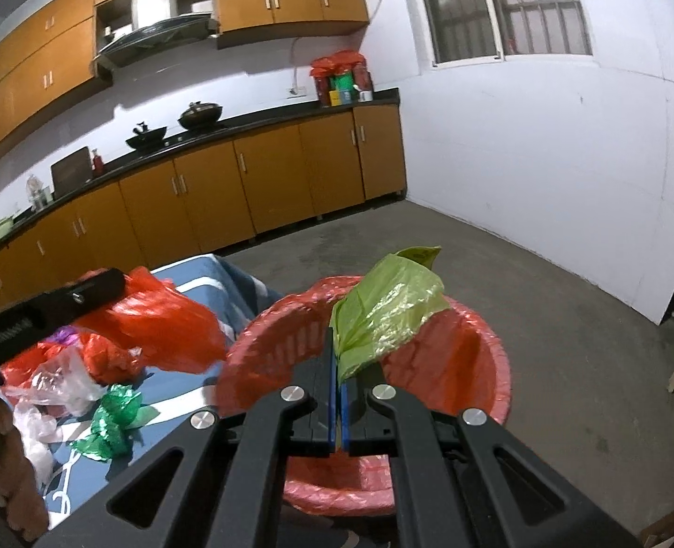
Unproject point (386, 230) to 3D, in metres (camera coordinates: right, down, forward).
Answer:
(0.305, -0.265, 1.741)

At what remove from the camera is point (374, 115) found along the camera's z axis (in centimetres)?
176.0

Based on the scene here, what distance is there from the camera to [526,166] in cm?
110.7

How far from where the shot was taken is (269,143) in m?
1.597

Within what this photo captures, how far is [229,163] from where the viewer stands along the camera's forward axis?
1551mm

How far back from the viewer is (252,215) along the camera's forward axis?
69.00 inches

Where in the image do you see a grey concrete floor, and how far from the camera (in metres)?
(572, 310), 0.848 metres

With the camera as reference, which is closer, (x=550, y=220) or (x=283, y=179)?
(x=550, y=220)

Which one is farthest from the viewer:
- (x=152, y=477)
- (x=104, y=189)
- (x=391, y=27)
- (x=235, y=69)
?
(x=235, y=69)

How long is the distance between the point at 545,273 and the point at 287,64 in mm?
2290

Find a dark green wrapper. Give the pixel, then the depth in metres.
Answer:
(113,418), 0.194 metres

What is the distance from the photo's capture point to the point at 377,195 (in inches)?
80.52

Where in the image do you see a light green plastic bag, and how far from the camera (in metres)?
(385, 310), 0.099 metres

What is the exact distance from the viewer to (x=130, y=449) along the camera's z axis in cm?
18.7

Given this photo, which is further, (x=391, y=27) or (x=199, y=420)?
(x=391, y=27)

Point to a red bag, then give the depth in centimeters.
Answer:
(479,357), 26.3 centimeters

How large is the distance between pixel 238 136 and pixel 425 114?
1.184 metres

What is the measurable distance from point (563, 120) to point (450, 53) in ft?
3.241

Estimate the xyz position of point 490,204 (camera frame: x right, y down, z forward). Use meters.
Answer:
(0.860, -0.382, 1.424)

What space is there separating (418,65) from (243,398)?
197.1cm

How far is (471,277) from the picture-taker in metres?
1.180
